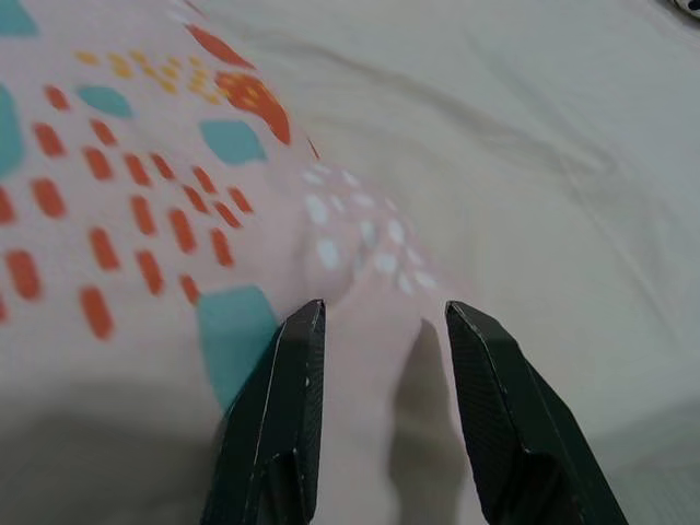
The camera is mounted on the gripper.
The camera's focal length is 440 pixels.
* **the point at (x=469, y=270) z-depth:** 10.8 in
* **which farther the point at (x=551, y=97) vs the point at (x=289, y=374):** the point at (x=551, y=97)
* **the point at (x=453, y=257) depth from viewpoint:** 10.9 in
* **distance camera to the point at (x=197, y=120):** 5.0 in
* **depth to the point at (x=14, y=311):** 2.7 in
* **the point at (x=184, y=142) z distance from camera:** 4.6 in
